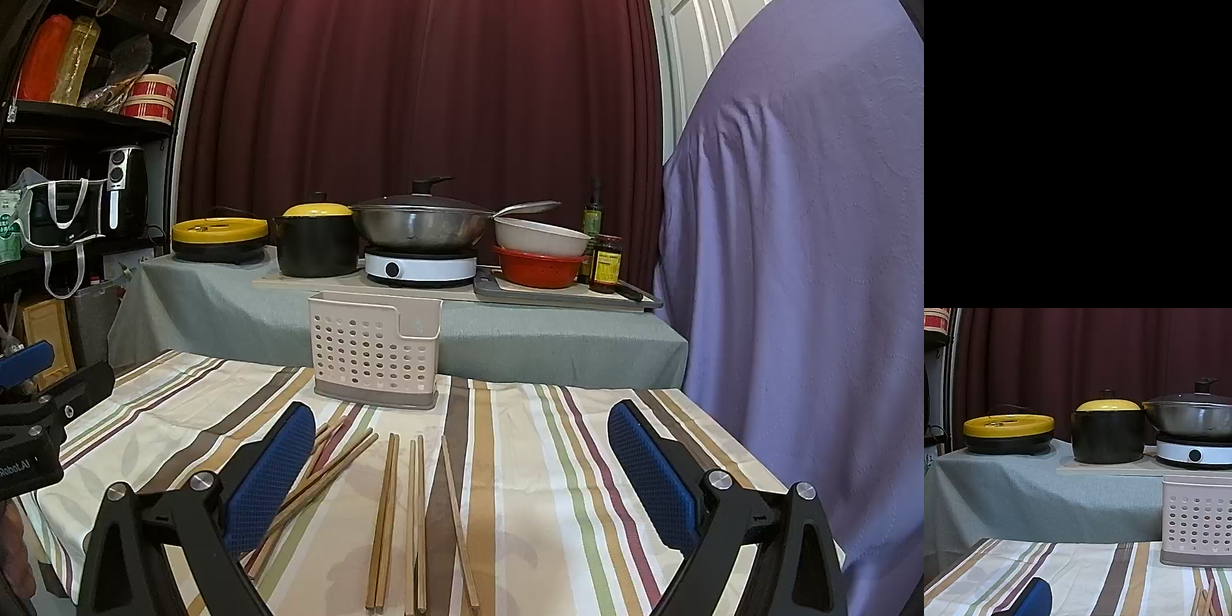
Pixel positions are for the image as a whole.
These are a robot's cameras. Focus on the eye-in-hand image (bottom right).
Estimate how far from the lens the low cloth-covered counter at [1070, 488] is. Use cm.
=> 68.7
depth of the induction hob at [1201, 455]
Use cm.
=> 63.4
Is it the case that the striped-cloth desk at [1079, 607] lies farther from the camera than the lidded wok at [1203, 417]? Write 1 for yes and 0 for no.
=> 0
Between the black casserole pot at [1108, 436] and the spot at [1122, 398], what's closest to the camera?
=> black casserole pot at [1108, 436]
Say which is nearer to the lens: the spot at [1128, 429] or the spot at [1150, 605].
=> spot at [1150, 605]
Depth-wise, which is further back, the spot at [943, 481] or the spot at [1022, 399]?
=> spot at [1022, 399]
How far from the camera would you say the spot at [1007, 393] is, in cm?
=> 125.1
